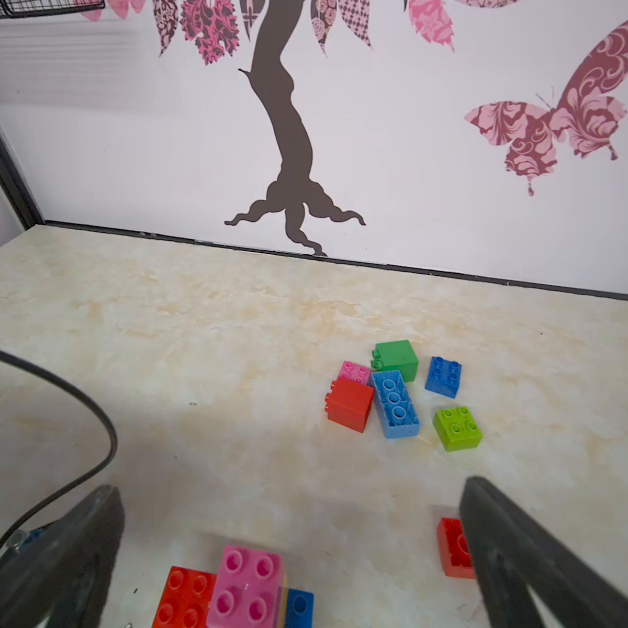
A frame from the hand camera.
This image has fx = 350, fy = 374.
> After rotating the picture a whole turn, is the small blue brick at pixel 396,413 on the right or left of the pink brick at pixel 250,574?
right
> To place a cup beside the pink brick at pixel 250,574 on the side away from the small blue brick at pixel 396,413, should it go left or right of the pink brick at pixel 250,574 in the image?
left
